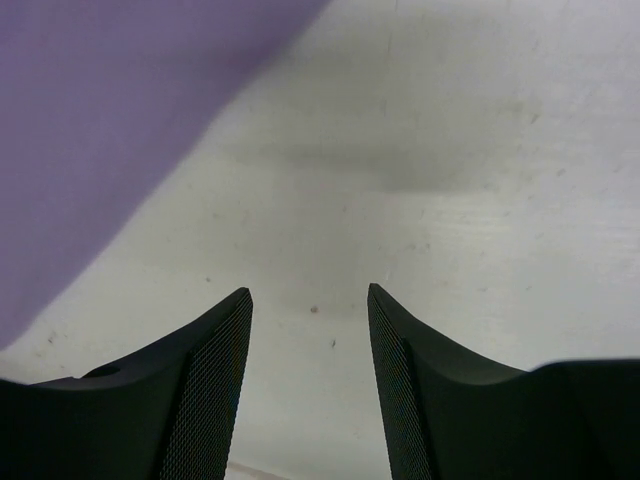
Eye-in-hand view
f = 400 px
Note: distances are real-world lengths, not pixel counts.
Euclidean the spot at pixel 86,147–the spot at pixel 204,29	10.6 centimeters
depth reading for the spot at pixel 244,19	16.4 centimeters
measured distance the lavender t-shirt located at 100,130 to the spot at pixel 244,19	10.7 centimeters
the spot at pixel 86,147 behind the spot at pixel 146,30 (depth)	4.4 centimeters
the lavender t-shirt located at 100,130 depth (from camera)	21.4 centimeters
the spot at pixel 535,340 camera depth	19.6 centimeters
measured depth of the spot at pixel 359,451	28.6 centimeters
